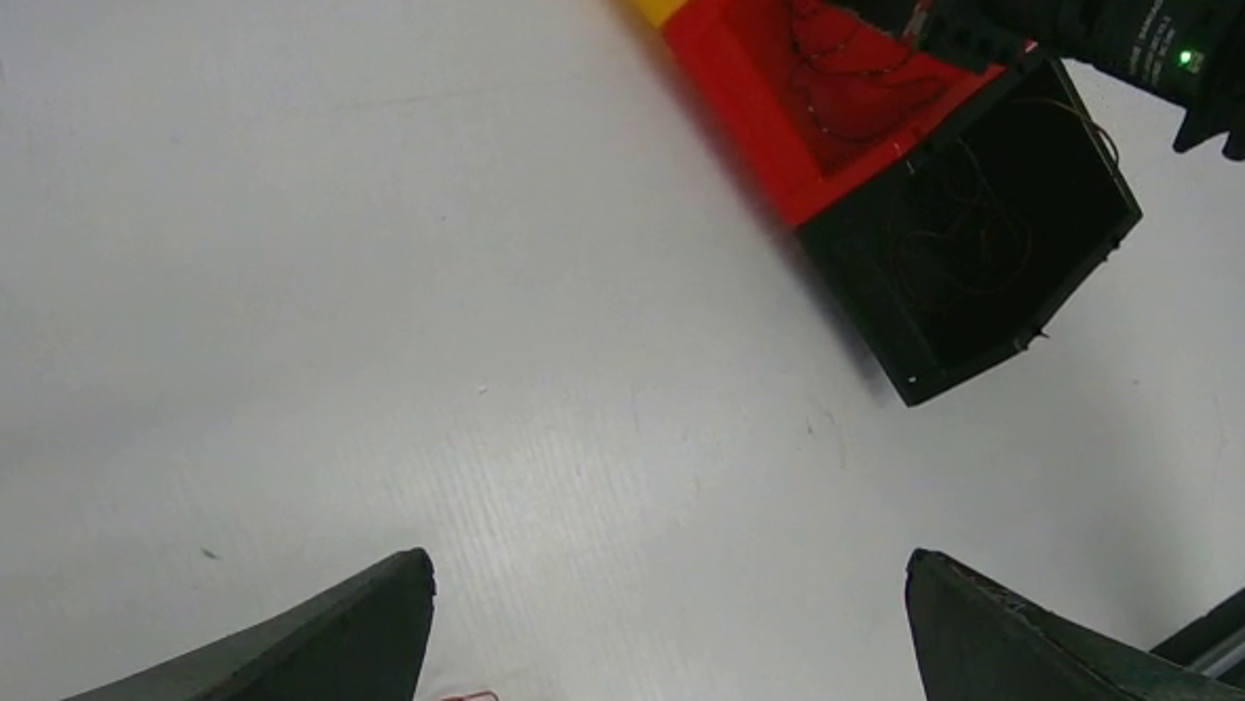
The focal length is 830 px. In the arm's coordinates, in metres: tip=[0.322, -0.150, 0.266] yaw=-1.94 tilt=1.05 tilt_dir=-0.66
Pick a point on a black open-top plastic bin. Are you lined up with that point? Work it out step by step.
Black open-top plastic bin: at (959, 250)
Going straight down, the gripper lands at: (427, 559)
Gap right in the picture ≈ 0.315 m
Gap up in the picture ≈ 0.191 m
Picture right, in the arm's axes = (cos(yaw), sin(yaw)) = (cos(-1.94), sin(-1.94)) = (-0.361, -0.933)
Picture up, in the arm's axes = (-sin(yaw), cos(yaw)) = (0.933, -0.361)
Move = gap right * picture right + gap up * picture up = 0.315 * (-0.361, -0.933) + 0.191 * (0.933, -0.361) = (0.064, -0.363) m
Target = tip + move = (0.322, -0.150) + (0.064, -0.363) = (0.386, -0.513) m
Distance to move = sqrt(0.064^2 + (-0.363)^2) = 0.369 m
Lined up (within 0.02 m)? 0.369 >= 0.02, so no
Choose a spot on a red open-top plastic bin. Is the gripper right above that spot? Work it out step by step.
Red open-top plastic bin: at (824, 100)
Going straight down, the gripper lands at: (427, 559)
Gap right in the picture ≈ 0.214 m
Gap up in the picture ≈ 0.265 m
Picture right, in the arm's axes = (cos(yaw), sin(yaw)) = (cos(-1.94), sin(-1.94)) = (-0.361, -0.933)
Picture up, in the arm's axes = (-sin(yaw), cos(yaw)) = (0.933, -0.361)
Move = gap right * picture right + gap up * picture up = 0.214 * (-0.361, -0.933) + 0.265 * (0.933, -0.361) = (0.170, -0.295) m
Target = tip + move = (0.322, -0.150) + (0.170, -0.295) = (0.492, -0.445) m
Distance to move = sqrt(0.170^2 + (-0.295)^2) = 0.340 m
Lined up (within 0.02 m)? 0.340 >= 0.02, so no
